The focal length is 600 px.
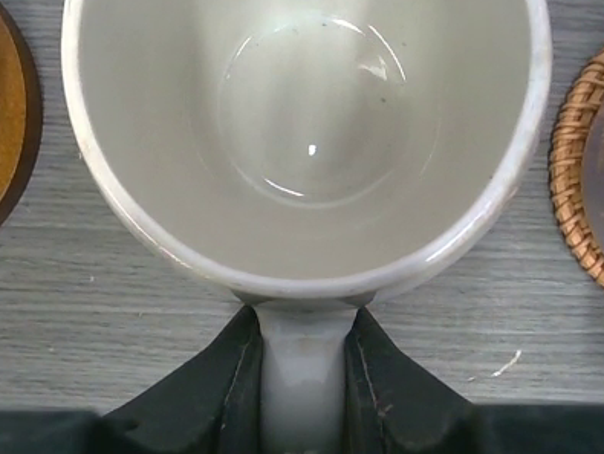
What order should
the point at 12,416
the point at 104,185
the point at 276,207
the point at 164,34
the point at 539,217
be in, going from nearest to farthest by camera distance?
the point at 12,416 → the point at 104,185 → the point at 164,34 → the point at 276,207 → the point at 539,217

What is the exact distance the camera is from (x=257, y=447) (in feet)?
0.378

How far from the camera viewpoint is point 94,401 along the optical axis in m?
0.198

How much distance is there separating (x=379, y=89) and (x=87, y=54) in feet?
0.273

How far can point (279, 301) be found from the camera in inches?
4.30

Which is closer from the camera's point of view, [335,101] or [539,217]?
[335,101]

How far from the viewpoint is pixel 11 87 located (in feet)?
0.617

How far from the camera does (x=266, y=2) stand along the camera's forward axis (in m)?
0.149

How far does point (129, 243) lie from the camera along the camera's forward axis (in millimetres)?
197

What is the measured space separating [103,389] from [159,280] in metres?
0.041

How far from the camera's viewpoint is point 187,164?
0.449 ft

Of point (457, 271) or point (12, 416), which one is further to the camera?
point (457, 271)

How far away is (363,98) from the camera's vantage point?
0.163 meters

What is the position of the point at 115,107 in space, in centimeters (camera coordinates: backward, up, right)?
(-11.0, 2.2, -3.4)

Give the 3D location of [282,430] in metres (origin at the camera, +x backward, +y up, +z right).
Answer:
(-0.113, -0.039, -0.004)

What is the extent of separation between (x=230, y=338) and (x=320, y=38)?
0.284 ft

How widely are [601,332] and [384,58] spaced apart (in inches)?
4.48

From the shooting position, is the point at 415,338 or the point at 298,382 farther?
the point at 415,338

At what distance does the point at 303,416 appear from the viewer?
112mm

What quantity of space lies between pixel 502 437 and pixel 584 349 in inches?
6.91

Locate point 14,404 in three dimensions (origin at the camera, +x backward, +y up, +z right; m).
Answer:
(-0.199, -0.059, -0.096)

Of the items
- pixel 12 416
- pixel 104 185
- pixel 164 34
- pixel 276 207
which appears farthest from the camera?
pixel 276 207

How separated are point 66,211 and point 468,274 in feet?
0.435
